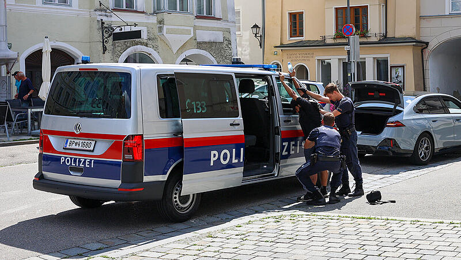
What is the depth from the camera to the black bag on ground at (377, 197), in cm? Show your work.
Opposite edges: (367, 201), (395, 200)
True size across the line of sight ≈ 38.7 cm
Apparent size = √((395 - 367)² + (201 - 200)²) = 28 px
Focal length ≈ 670 px
Depth = focal length × true size / apparent size = 670 × 38.7 / 28 = 926.0 cm
